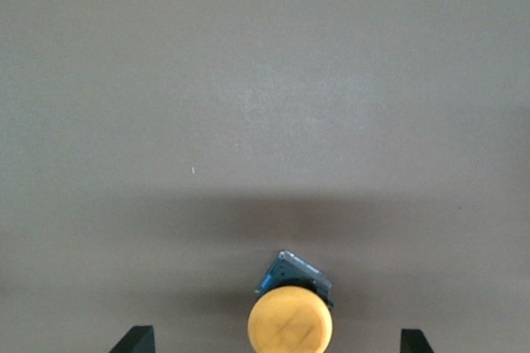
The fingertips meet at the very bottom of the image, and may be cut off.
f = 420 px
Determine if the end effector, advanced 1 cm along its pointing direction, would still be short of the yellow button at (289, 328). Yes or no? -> yes
